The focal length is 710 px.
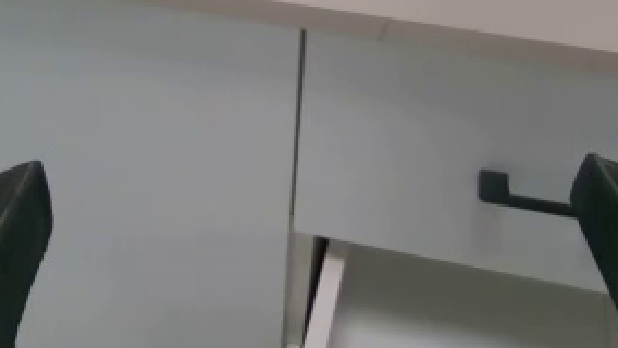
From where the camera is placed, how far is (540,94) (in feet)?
1.45

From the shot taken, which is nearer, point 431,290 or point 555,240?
point 555,240

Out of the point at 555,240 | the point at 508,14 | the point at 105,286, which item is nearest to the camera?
the point at 508,14

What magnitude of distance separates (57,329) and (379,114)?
51.7cm

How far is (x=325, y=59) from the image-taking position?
45.3 centimetres

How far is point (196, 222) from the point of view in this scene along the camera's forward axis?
60.8 cm

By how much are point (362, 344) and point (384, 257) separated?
0.11 meters

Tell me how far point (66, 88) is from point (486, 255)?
344 mm

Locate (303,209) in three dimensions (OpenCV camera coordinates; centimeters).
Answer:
(-0.7, 2.9, 56.9)

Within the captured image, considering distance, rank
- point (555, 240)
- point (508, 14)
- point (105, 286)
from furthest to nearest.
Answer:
point (105, 286) > point (555, 240) > point (508, 14)

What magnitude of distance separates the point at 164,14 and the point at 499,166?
0.799ft

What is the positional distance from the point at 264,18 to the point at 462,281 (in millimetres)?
450

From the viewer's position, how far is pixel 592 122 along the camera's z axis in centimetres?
45.2

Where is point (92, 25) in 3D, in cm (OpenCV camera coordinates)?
(-14.4, -9.8, 46.5)

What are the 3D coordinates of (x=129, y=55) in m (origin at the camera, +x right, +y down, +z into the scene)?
(-0.124, -0.080, 0.479)

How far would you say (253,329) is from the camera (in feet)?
2.35

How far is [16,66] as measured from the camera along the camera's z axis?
0.51 metres

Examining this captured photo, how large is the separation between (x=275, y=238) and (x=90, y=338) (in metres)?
0.33

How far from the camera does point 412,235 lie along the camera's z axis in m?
0.56

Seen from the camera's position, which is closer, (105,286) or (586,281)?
(586,281)

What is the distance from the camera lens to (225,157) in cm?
54.0

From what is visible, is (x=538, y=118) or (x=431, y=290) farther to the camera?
(x=431, y=290)

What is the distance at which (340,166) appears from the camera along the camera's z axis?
524 mm
